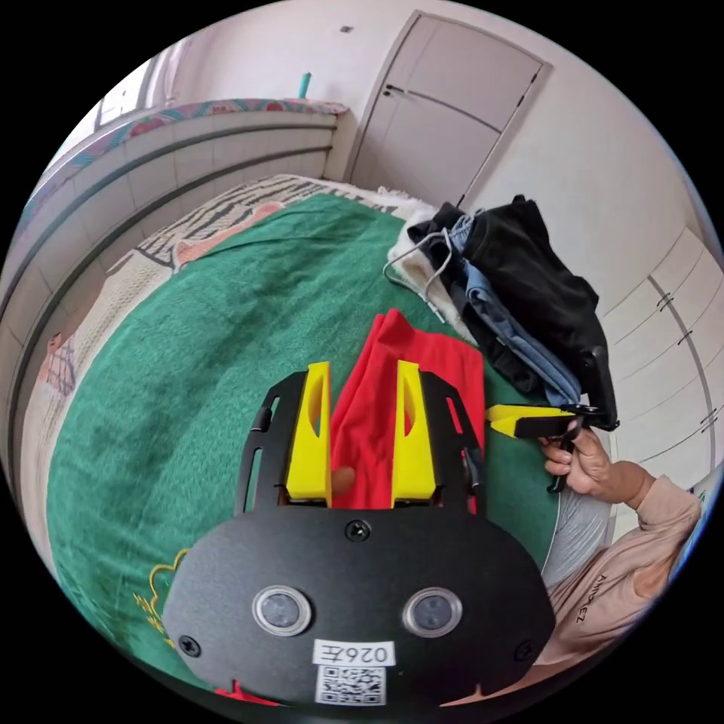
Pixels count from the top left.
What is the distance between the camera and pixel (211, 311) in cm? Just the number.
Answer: 28.4
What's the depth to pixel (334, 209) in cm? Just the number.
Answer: 50.8
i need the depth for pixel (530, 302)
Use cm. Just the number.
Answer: 28.2
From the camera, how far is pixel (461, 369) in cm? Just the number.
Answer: 34.3
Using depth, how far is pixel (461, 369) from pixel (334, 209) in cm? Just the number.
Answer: 55.5
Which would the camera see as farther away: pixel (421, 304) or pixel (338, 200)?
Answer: pixel (338, 200)
